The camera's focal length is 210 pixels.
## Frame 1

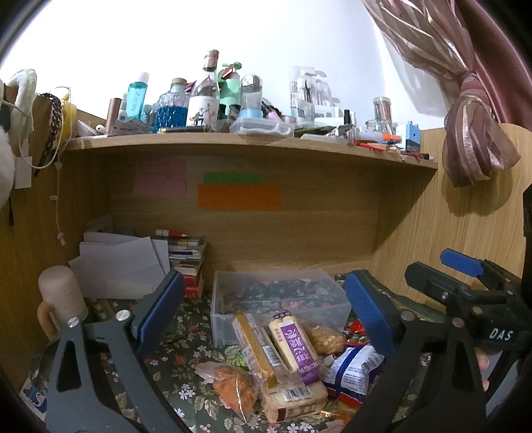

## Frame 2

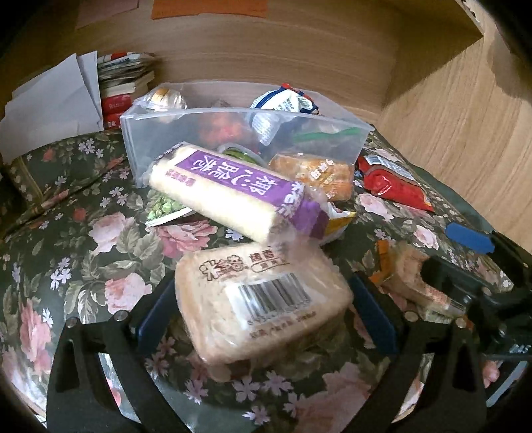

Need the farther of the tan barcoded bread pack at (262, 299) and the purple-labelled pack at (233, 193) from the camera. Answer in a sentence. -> I'd go with the purple-labelled pack.
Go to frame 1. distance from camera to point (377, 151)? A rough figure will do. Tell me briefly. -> 296 mm.
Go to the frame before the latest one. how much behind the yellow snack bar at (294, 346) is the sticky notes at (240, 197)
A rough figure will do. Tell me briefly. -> About 263 mm further away.
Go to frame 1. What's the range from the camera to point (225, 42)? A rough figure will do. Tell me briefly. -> 412 mm.
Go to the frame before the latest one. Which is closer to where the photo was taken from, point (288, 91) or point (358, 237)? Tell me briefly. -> Point (288, 91).
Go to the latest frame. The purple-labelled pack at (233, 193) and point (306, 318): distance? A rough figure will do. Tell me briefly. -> ~67 mm
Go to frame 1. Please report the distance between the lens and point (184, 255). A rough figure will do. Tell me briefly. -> Roughly 386 mm.
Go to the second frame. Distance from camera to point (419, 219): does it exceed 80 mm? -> yes
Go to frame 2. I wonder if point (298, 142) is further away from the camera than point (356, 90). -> no
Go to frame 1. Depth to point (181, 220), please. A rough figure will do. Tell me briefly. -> 477 mm from the camera.
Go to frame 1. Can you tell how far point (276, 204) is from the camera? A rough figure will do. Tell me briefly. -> 510 mm, roughly.
